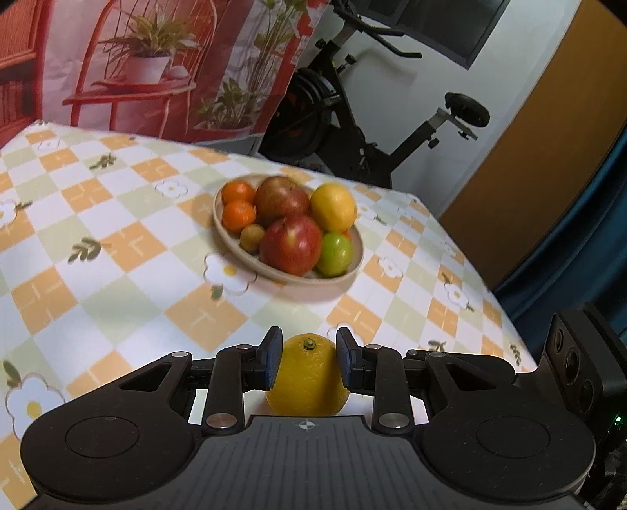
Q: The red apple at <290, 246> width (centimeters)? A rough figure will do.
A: ~6 cm
